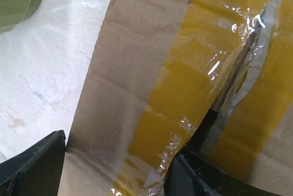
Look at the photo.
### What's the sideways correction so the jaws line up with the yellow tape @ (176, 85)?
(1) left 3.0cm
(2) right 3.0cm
2

